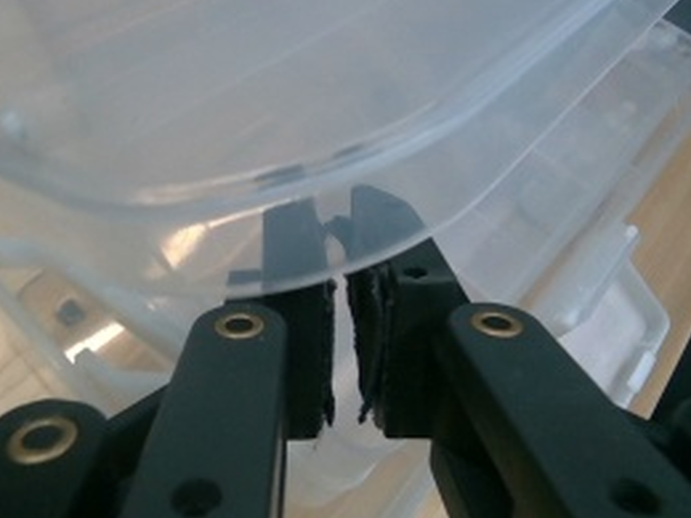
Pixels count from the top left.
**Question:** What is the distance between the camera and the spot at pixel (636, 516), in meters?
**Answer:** 0.050 m.

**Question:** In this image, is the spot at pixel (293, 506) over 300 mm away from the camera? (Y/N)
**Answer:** N.

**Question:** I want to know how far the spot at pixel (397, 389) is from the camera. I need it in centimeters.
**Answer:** 8.6 cm.

